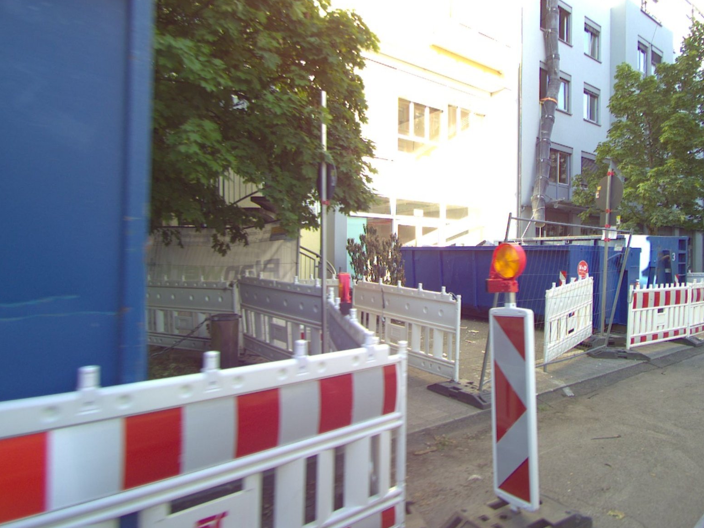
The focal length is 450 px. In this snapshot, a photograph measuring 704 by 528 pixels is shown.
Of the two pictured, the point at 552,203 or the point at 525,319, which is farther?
the point at 552,203

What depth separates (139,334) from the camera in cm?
732

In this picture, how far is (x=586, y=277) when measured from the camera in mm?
7177

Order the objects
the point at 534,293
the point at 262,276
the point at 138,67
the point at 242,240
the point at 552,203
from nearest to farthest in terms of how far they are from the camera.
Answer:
1. the point at 138,67
2. the point at 262,276
3. the point at 242,240
4. the point at 534,293
5. the point at 552,203

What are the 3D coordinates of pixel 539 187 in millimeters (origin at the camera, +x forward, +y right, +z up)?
(16441, 6970, 2745)

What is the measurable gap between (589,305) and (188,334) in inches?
249

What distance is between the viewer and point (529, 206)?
17.1 m

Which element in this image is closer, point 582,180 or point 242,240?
point 242,240

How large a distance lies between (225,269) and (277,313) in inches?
69.9

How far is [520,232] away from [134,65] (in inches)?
656

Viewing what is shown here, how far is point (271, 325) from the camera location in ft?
18.3

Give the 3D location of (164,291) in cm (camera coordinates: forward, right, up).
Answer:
(703, -281, -40)

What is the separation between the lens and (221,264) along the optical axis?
683 centimetres

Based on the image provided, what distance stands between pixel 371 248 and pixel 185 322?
5062 mm

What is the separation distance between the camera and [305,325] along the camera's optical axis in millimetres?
9021

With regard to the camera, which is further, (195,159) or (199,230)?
(199,230)

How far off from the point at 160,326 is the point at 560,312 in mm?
5943

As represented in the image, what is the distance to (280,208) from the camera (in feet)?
16.0

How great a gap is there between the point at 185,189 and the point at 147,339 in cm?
286

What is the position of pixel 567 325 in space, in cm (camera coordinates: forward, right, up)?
(653, 319, -87)

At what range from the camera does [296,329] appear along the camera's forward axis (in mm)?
8921

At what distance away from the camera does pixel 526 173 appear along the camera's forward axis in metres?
17.0

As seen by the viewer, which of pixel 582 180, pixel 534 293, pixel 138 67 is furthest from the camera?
pixel 582 180
